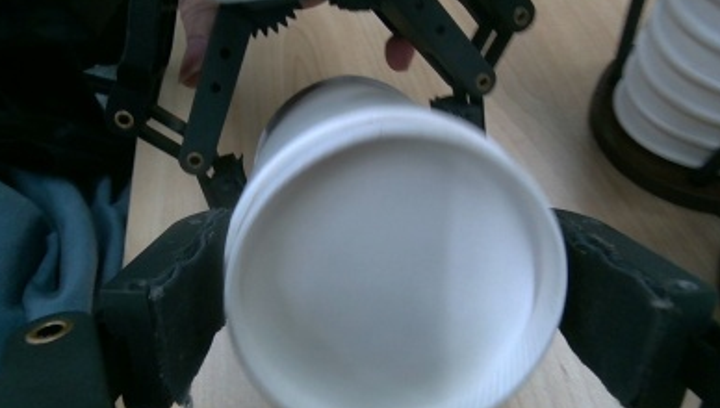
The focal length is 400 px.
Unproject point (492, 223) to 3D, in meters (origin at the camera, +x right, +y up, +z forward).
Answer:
(0.024, -0.004, 0.074)

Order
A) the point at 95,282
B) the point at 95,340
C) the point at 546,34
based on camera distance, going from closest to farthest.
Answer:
the point at 95,340 < the point at 95,282 < the point at 546,34

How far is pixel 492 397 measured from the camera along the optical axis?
7.8cm

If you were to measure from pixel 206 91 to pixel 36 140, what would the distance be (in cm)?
21.3

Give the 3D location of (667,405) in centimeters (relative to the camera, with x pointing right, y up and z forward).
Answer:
(5.0, -3.3, 6.7)

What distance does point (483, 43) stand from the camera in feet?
0.472

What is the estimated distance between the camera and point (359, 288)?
7.5 centimetres

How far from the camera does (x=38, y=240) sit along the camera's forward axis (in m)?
0.228

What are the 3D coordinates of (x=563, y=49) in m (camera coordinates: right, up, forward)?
(0.122, 0.093, 0.244)

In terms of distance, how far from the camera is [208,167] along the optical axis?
0.431 feet

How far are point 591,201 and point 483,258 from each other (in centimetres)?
14.7

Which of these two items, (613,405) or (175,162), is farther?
(175,162)

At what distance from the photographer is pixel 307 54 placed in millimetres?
292

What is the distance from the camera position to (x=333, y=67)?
279 millimetres

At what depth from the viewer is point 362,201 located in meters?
0.071

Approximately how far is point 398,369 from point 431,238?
28 mm

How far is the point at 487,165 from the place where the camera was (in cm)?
6.9

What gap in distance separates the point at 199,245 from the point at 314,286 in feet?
0.078

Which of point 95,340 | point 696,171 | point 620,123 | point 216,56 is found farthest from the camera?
point 620,123

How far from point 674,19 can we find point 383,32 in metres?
0.175

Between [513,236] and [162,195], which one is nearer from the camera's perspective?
[513,236]

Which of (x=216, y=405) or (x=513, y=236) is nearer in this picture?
(x=513, y=236)
